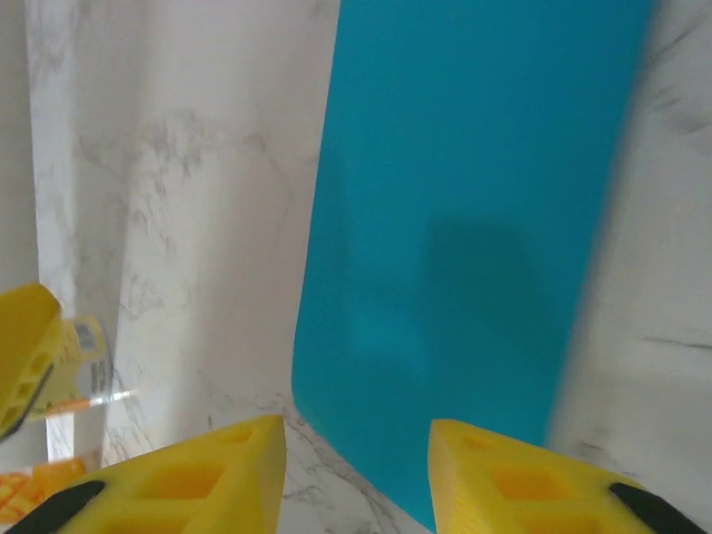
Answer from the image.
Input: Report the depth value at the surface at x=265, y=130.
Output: 186 millimetres
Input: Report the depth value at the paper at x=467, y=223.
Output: 125 millimetres
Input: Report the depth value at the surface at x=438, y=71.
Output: 128 millimetres
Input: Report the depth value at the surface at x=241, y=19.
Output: 193 millimetres
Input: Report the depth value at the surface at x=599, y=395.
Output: 105 millimetres
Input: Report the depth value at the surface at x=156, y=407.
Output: 283 millimetres
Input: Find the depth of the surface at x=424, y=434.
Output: 140 millimetres
